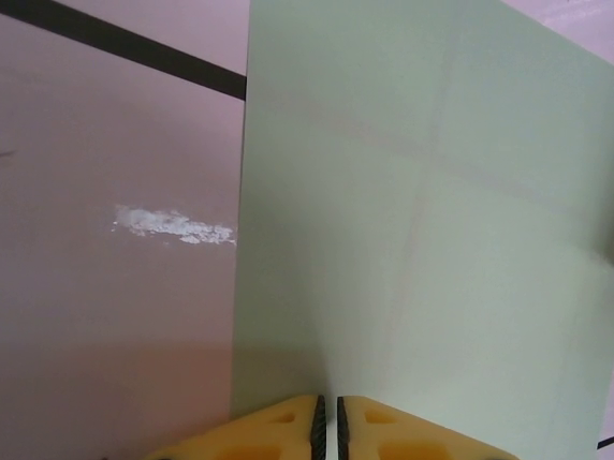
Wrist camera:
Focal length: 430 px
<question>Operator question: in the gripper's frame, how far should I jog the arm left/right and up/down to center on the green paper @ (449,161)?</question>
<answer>The sideways and vertical offset from the gripper's axis to the green paper @ (449,161) is 2.9 cm right and 4.7 cm up.</answer>
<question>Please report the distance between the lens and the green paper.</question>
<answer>10.5 cm from the camera.</answer>
